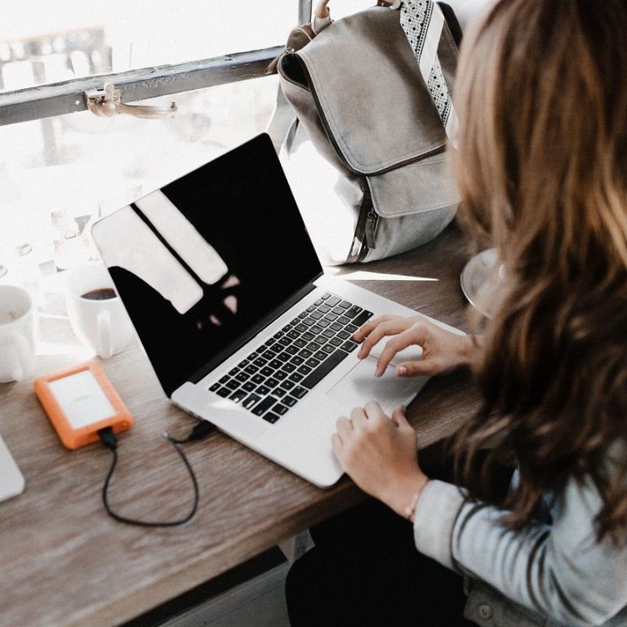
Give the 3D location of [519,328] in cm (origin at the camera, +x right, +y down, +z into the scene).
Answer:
(19, 1, 64)

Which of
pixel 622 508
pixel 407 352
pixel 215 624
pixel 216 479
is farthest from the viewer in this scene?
pixel 215 624

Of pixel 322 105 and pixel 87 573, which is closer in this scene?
pixel 87 573

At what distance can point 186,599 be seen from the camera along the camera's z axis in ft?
3.97

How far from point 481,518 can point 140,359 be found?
1.60ft

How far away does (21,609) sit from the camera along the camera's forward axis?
61 cm

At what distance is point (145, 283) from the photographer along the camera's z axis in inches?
32.5

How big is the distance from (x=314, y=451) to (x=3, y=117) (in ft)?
2.28

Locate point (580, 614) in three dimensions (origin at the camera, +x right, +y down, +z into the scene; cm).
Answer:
(25, 28, 64)

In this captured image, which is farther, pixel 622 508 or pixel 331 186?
pixel 331 186

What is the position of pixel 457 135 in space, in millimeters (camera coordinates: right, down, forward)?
(143, -177, 682)

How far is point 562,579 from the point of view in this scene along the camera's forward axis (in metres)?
0.64

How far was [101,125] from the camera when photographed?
1.18 metres

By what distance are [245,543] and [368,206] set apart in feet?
1.91

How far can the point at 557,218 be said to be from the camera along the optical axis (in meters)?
0.61

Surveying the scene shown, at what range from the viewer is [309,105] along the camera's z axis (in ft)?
3.43

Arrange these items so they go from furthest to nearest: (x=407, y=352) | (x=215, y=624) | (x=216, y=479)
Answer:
(x=215, y=624), (x=407, y=352), (x=216, y=479)

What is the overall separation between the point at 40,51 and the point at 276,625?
1.02m

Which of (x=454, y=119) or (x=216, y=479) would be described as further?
(x=454, y=119)

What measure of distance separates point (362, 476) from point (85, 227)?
0.68m

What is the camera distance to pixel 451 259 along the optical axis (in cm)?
117

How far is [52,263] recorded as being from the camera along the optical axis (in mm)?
1157

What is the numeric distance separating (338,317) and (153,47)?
1.97 ft
